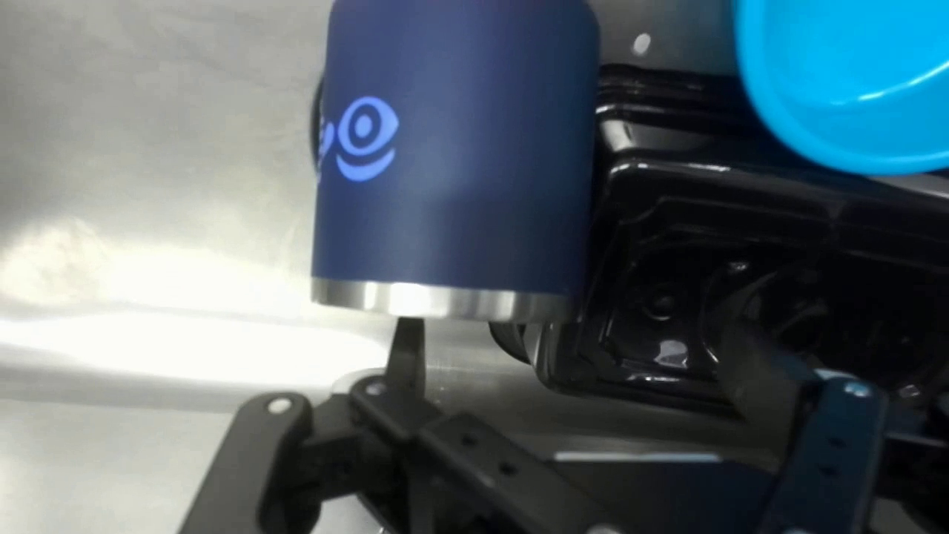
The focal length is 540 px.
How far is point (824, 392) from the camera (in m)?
0.116
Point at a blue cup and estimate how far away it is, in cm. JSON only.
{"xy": [459, 170], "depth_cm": 13.9}
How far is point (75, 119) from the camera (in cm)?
21.6
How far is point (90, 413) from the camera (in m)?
0.253
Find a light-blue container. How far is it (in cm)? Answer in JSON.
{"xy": [853, 74], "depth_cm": 20.8}
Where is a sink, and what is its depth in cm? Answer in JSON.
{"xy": [179, 201], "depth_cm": 23.7}
